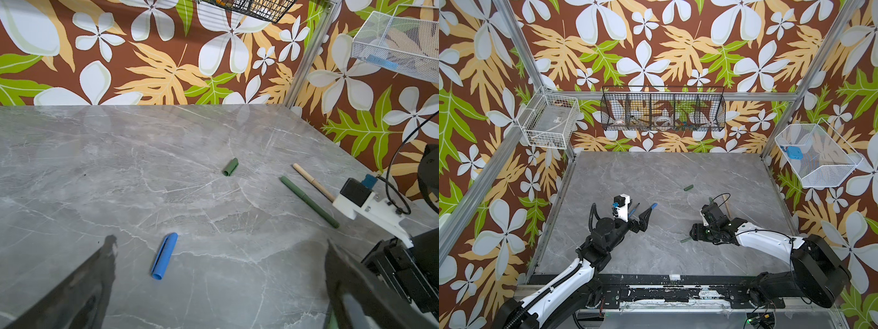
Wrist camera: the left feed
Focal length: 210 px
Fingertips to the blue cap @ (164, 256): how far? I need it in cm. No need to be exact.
22 centimetres
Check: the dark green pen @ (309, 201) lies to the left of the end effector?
No
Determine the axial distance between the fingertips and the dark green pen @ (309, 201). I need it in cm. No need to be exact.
28 centimetres
